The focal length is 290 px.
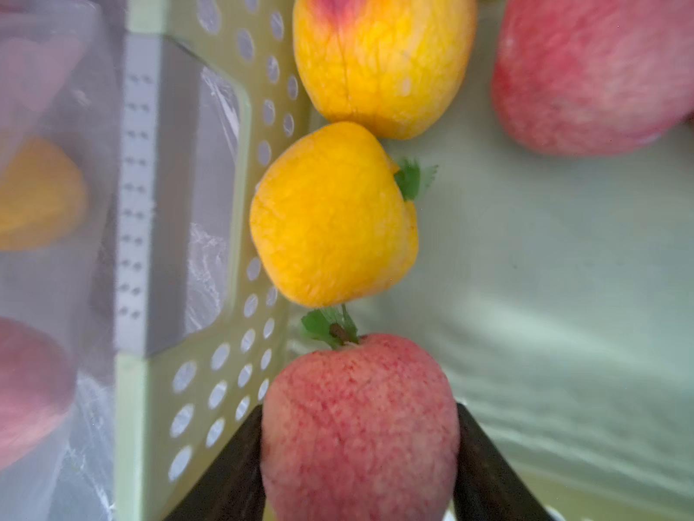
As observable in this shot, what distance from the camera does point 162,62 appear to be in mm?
75

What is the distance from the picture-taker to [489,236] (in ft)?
0.42

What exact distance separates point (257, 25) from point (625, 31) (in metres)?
0.10

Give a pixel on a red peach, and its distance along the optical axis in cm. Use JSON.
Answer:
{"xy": [359, 441], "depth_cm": 7.0}

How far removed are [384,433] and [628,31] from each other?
10.4cm

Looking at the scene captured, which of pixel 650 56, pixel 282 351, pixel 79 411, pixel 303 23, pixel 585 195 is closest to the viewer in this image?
pixel 650 56

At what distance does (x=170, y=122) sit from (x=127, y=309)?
1.95 inches

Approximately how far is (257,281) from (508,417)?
13.0 centimetres

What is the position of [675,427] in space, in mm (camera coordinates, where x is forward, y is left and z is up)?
(118, -139, -66)

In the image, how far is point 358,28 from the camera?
0.08m

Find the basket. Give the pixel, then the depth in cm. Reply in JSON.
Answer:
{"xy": [222, 383], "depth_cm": 11.9}

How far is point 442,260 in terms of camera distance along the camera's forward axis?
13.5 cm

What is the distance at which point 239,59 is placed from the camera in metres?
0.10

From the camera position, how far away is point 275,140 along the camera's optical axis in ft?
0.40

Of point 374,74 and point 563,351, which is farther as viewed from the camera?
point 563,351

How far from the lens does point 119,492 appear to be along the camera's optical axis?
3.67 inches

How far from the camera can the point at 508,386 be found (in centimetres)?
13.4

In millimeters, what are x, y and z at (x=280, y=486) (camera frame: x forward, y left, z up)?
(72, 16, -51)

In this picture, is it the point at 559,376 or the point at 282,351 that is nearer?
the point at 559,376
